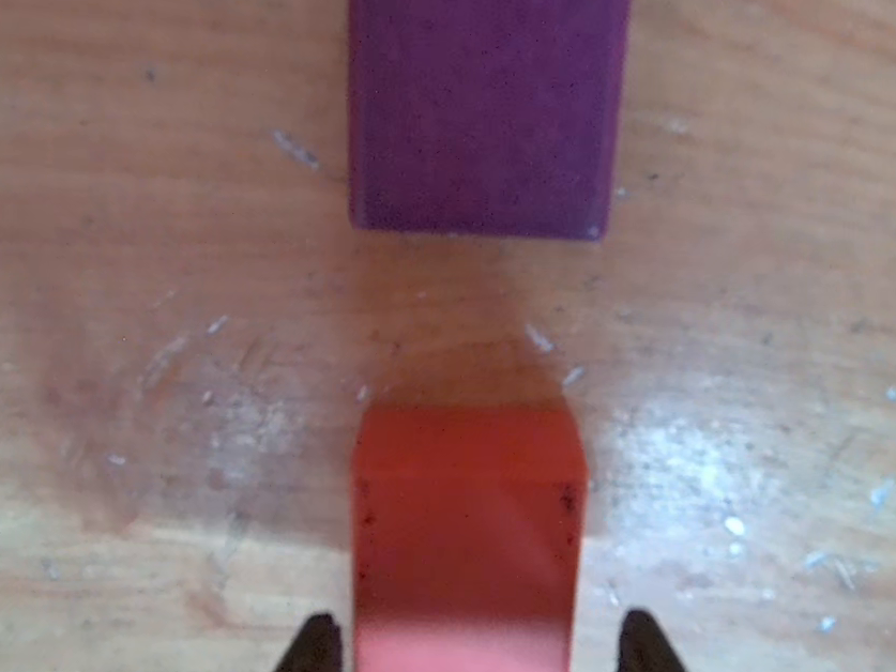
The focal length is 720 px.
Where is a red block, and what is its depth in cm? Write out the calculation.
Location: (458, 624)
Edges: (353, 626), (573, 626)
Size in the image = 573 − 353 = 220 px
Real size ≈ 2.7 cm
Distance from the camera = focal length × real size / size in the image = 720 × 2.7 / 220 = 8.8 cm
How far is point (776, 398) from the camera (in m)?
0.102
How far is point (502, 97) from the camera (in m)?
0.076
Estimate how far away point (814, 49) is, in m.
0.089
